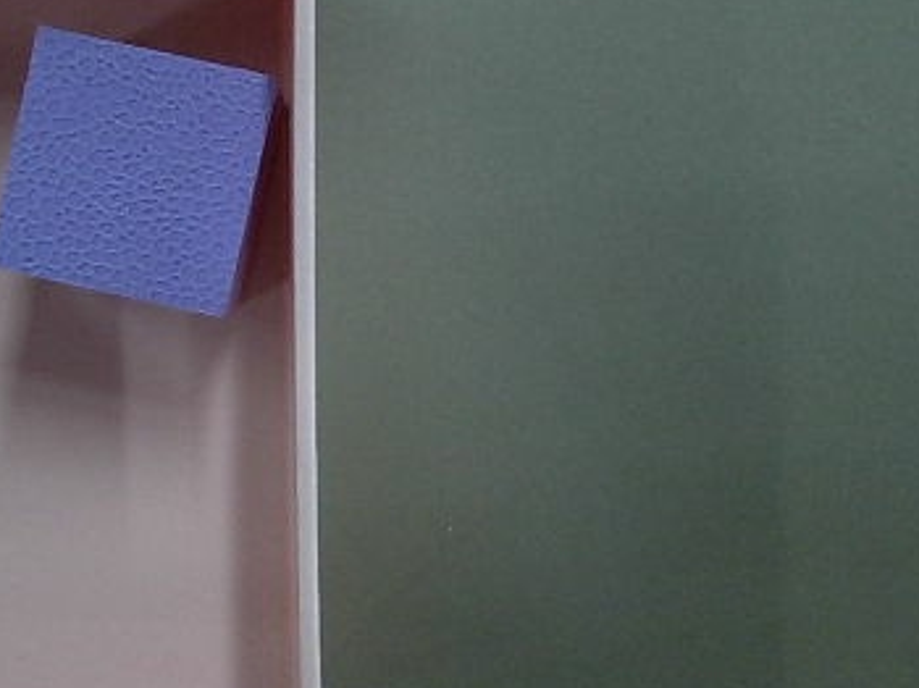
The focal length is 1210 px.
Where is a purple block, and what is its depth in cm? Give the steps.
Location: (137, 140)
Edge pixels: (15, 146), (253, 197)
Apparent span = √((253 − 15)² + (197 − 146)²) = 243 px
Physical span ≈ 6.0 cm
Distance = focal length × physical span / apparent span = 1210 × 6.0 / 243 = 29.9 cm
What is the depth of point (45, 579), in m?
0.359
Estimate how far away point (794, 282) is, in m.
0.355
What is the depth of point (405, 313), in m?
0.358
